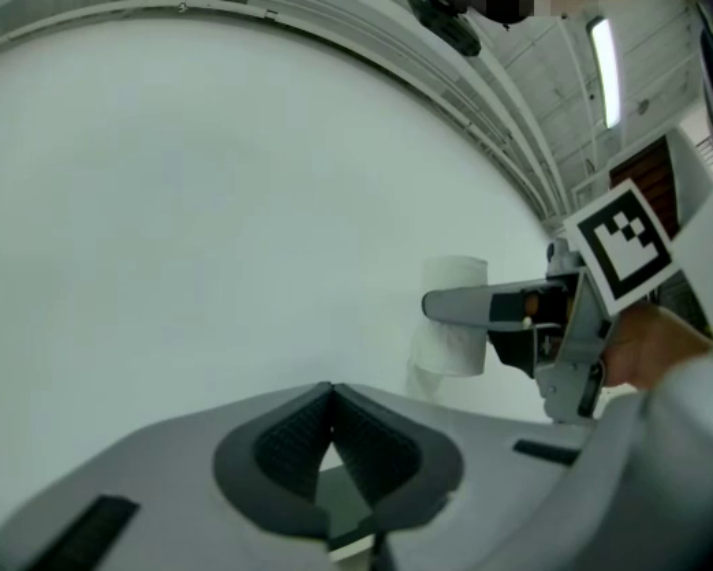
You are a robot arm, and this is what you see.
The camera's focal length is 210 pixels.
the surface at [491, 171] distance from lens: 1.25 metres
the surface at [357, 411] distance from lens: 0.08 metres
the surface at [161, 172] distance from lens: 0.17 metres
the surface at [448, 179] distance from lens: 0.64 metres
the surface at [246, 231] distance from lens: 0.22 metres
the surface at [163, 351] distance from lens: 0.14 metres
